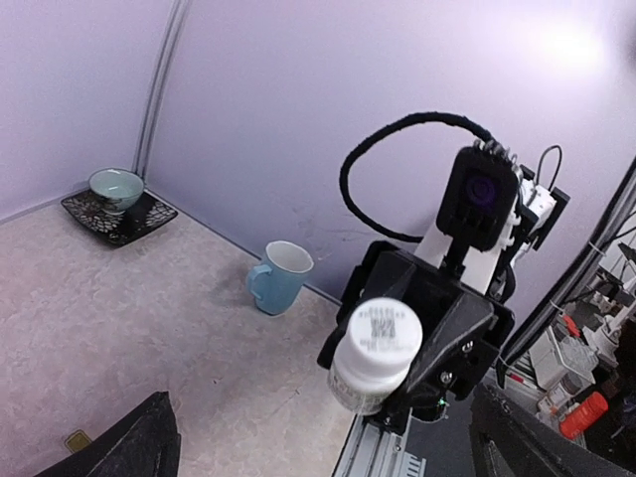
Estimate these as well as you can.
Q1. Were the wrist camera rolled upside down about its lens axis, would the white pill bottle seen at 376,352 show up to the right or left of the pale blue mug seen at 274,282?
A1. left

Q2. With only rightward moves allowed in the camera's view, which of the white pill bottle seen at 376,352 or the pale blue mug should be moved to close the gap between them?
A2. the pale blue mug

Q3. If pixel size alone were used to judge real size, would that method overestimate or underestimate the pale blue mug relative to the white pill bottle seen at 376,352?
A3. underestimate

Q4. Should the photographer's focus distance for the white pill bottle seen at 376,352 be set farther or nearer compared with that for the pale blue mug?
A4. nearer

